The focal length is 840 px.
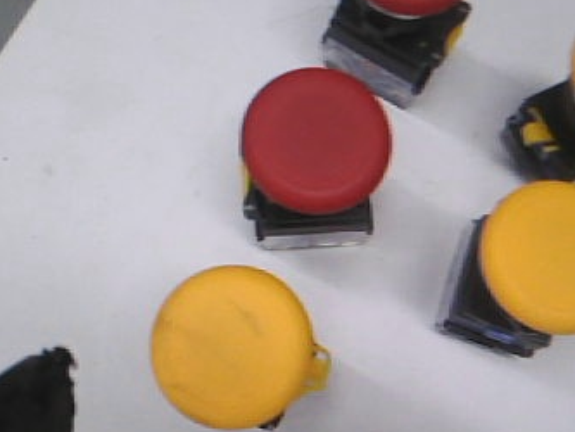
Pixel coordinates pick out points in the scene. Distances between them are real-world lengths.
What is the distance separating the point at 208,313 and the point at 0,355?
0.10 m

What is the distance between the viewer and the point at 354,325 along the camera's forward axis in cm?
27.5

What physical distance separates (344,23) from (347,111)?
5.7 cm

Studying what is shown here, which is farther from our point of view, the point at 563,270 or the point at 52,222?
the point at 52,222

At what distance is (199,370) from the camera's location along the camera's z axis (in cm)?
19.9

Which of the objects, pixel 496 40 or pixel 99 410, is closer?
pixel 99 410

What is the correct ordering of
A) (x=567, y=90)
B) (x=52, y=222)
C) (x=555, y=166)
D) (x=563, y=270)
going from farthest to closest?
(x=52, y=222), (x=555, y=166), (x=567, y=90), (x=563, y=270)

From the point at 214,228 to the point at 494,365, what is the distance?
0.334ft

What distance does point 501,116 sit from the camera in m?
0.29

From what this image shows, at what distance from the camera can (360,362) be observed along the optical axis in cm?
27.2

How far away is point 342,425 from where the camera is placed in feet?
0.88

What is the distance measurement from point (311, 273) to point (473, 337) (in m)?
0.06

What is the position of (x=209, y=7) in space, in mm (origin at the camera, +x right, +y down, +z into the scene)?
(-27, -73, 299)

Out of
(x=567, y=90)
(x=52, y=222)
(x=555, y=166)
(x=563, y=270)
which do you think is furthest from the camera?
(x=52, y=222)

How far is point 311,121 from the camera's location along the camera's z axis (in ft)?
0.69

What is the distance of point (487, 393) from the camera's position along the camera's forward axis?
0.27 m

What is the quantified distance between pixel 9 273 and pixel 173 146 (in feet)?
0.22

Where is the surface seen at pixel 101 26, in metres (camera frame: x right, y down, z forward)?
(-0.064, -0.065, 0.297)

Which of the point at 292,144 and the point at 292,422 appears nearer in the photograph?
the point at 292,144

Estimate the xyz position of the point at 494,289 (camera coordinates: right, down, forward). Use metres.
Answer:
(0.051, 0.018, 0.204)

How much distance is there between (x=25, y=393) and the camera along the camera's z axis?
0.320 feet

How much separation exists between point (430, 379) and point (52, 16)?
0.18 meters

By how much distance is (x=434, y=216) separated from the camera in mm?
283
